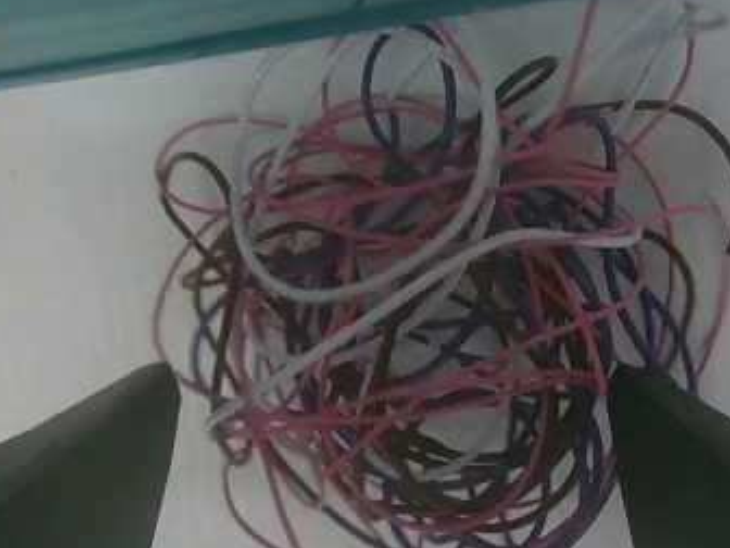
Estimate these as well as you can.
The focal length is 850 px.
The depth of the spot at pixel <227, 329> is 20.8 centimeters.
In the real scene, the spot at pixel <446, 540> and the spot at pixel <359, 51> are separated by 11.7 centimeters, point to point.
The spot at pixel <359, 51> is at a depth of 20.5 centimeters.
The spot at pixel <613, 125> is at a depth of 18.9 centimeters.
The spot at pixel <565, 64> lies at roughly 19.1 centimeters from the camera.
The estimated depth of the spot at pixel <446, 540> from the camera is 19.8 centimeters.
